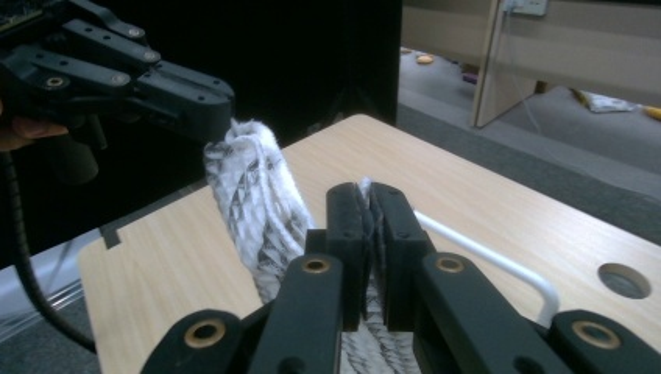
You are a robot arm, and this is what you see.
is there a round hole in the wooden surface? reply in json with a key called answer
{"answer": "yes"}
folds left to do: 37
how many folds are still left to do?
there are 37 folds left to do.
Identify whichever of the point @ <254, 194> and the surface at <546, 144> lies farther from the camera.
the surface at <546, 144>
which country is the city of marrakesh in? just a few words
it's in morocco
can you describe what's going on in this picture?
two black robotic grippers are holding a piece of white and grey fabric over a light wooden table. there's a white bar and a round hole toward the right side of the table. behind it you can see a dark panel, a grey floor and some scattered items.
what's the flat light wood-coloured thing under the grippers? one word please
table
